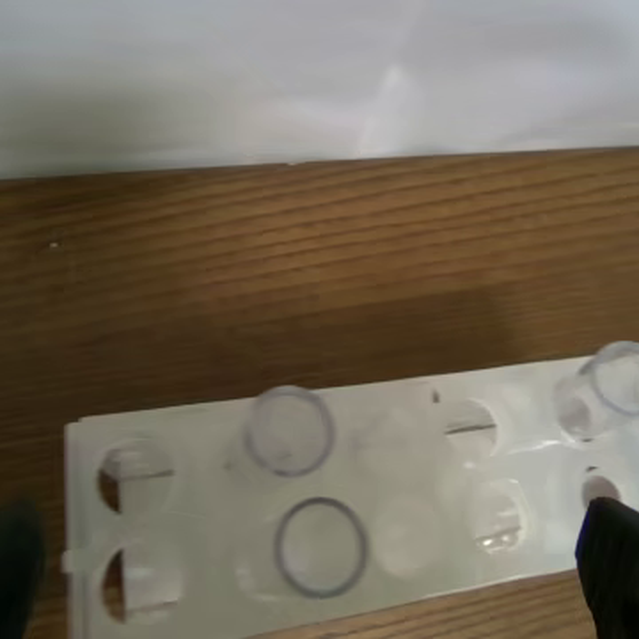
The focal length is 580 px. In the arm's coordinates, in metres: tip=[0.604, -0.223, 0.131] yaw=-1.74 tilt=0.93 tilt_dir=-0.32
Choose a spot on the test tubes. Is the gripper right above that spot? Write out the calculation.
Test tubes: pixel (288, 432)
Where the gripper would land: (280, 550)
Error right in the picture: about 0.000 m
Error up in the picture: about 0.027 m
Picture right, in the arm's axes = (cos(yaw), sin(yaw)) = (cos(-1.74), sin(-1.74)) = (-0.168, -0.986)
Picture up, in the arm's axes = (-sin(yaw), cos(yaw)) = (0.986, -0.168)
Move = error right * picture right + error up * picture up = 0.000 * (-0.168, -0.986) + 0.027 * (0.986, -0.168) = (0.027, -0.005) m
New position = tip + move = (0.604, -0.223) + (0.027, -0.005) = (0.631, -0.228) m
Distance to move = sqrt(0.027^2 + (-0.005)^2) = 0.027 m
Lined up (within 0.02 m)? 0.027 >= 0.02, so no
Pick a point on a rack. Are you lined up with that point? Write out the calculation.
Rack: pixel (412, 483)
Where the gripper would land: (280, 550)
Error right in the picture: about 0.033 m
Error up in the picture: about 0.017 m
Picture right, in the arm's axes = (cos(yaw), sin(yaw)) = (cos(-1.74), sin(-1.74)) = (-0.168, -0.986)
Picture up, in the arm's axes = (-sin(yaw), cos(yaw)) = (0.986, -0.168)
Move = error right * picture right + error up * picture up = 0.033 * (-0.168, -0.986) + 0.017 * (0.986, -0.168) = (0.011, -0.035) m
New position = tip + move = (0.604, -0.223) + (0.011, -0.035) = (0.615, -0.258) m
Distance to move = sqrt(0.011^2 + (-0.035)^2) = 0.037 m
Lined up (within 0.02 m)? 0.037 >= 0.02, so no
